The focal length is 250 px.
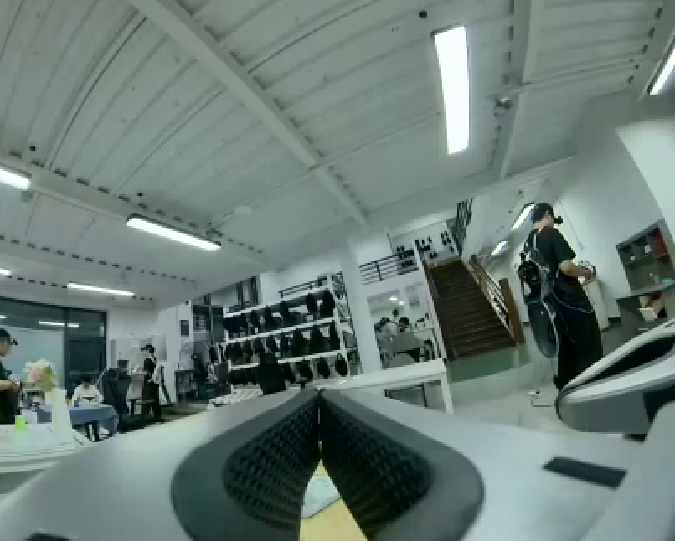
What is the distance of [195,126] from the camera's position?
5.616 feet

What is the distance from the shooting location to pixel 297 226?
3.800 meters

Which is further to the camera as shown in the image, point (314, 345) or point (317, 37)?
point (314, 345)

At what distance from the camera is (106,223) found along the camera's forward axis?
7.882 ft

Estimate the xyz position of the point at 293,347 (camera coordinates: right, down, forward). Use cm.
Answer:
(-58.9, 106.4, 335.7)

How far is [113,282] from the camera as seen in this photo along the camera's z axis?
355.9 cm

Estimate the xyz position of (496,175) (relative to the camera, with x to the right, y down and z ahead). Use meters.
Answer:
(2.271, -1.339, 3.185)

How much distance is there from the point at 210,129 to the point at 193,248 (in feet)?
7.605

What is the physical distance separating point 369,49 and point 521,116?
1776mm

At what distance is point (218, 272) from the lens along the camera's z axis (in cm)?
451.2

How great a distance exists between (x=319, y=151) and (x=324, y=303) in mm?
1892

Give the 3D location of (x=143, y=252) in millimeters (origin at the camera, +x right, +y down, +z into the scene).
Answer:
(-2986, -282, 3268)

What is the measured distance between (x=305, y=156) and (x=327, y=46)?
94.8 cm

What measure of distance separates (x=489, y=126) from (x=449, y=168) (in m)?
0.771

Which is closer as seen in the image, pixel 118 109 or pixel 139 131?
pixel 118 109

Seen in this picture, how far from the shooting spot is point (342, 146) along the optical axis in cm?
239.8

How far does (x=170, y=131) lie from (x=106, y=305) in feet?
13.308

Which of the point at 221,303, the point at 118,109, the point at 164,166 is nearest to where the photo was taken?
the point at 118,109

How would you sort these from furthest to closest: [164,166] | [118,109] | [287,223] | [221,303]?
[221,303], [287,223], [164,166], [118,109]

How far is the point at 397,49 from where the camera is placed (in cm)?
148.4

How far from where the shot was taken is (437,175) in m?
3.221

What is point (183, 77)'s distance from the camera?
1303mm

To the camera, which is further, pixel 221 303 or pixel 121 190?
pixel 221 303
